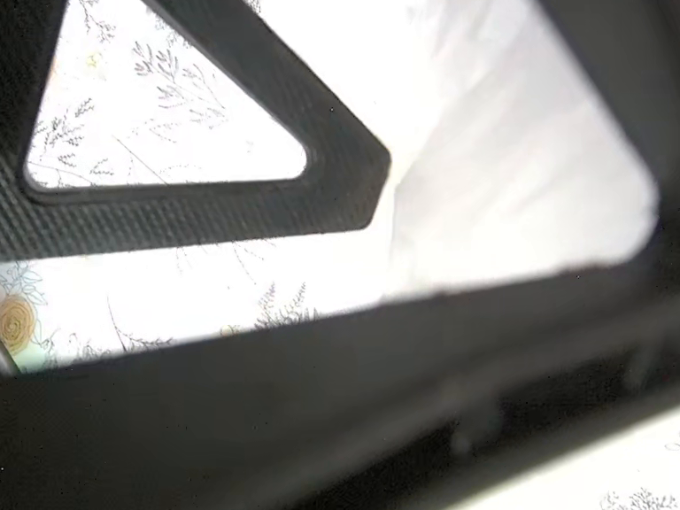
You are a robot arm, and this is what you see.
> Please tell me the depth of the point at (147, 98) as seen from the camera. (Unit: m)
roughly 0.405 metres
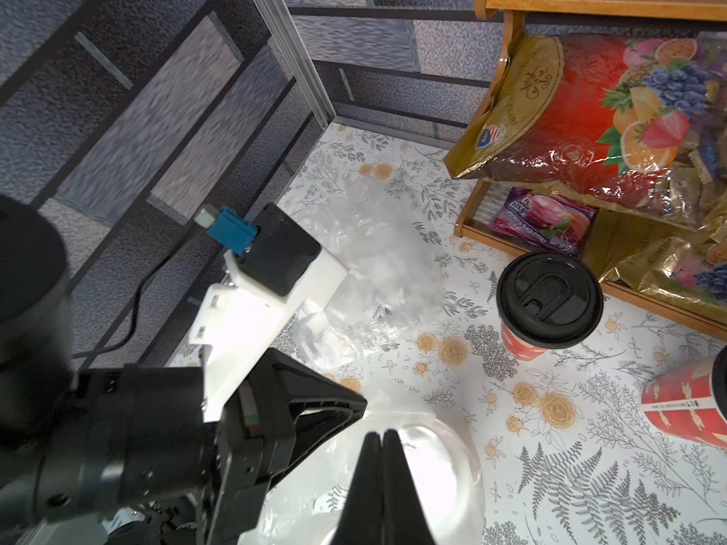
> Please tell me the depth of the point at (700, 170) as seen from the camera. (Unit: m)
roughly 0.253 metres
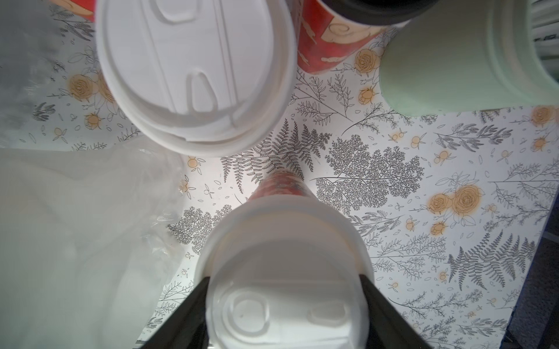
> Please tell me the depth of the point at (66, 89) as seen from the camera. (Unit: m)
roughly 0.244 metres
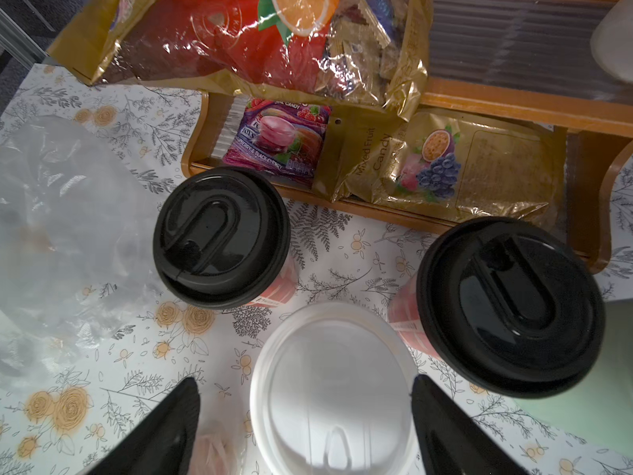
> Please tell me the depth of the point at (614, 67) as seen from the camera. (Unit: m)
roughly 0.200 metres
